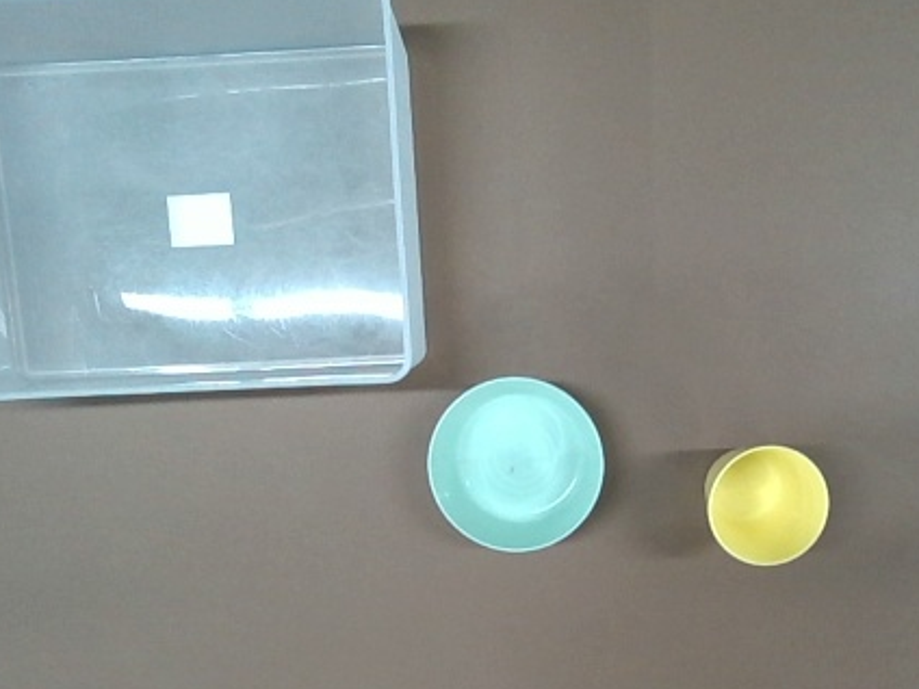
Question: If you covered the half of the photo that does show the cup, which half would stay visible, left or right?
(A) left (B) right
Answer: A

Question: To slip past the cup without contact, should the gripper travel along the left or right part of the frame?
(A) left (B) right
Answer: A

